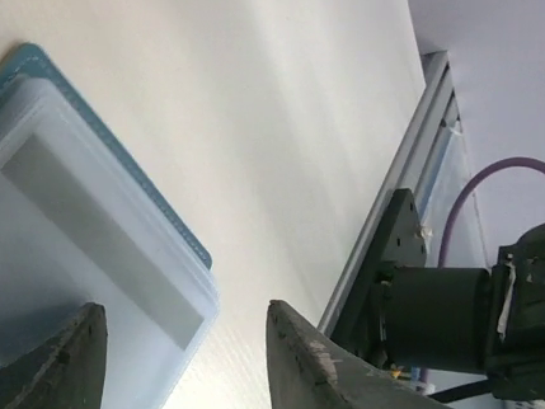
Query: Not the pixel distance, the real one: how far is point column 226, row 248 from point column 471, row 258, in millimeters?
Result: 462 millimeters.
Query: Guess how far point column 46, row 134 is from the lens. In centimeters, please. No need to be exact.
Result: 13 centimeters.
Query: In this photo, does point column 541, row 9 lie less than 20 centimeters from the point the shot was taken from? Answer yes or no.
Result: No.
